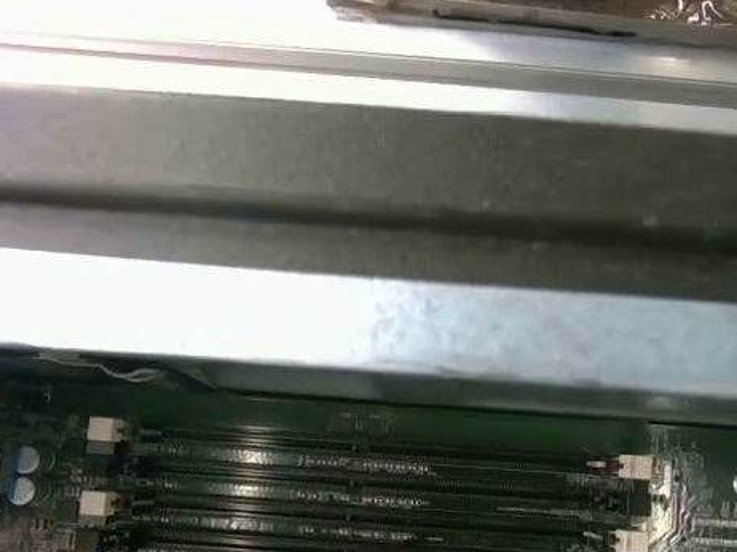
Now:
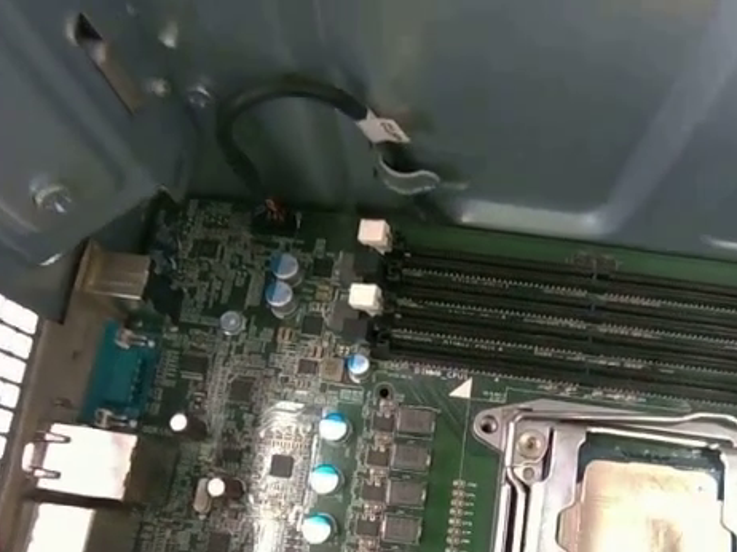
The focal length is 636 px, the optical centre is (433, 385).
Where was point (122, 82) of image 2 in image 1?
out of view
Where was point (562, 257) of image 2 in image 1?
[324, 422]
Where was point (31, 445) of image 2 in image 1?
out of view
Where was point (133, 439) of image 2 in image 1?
out of view
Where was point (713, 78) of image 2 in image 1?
hidden
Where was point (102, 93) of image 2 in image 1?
out of view
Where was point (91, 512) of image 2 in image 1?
out of view
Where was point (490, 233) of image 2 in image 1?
[249, 399]
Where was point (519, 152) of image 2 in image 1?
hidden
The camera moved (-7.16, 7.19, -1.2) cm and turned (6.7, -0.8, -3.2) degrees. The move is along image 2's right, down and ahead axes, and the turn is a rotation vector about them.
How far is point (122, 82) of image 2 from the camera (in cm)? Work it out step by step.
In image 1: out of view, so can't triangulate
Depth: about 12.8 cm
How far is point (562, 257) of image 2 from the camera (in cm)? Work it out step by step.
In image 1: (324, 422)
Lens distortion: small
Without the rotation = (324, 422) rotated by (-6.7, 0.8, 3.2) degrees = (328, 491)
Parallax in x = 328 - 562 = -234 px
Pixels from centre = 328 - 433 = -105 px
Depth = (focal length * move right - pixels from centre * move ahead) / parallax = (636 * (-7.16) - (-105) * (-1.2)) / (-234) = (-4553.76 - 126) / (-234) = -4679.76 / (-234) = 20.0 cm
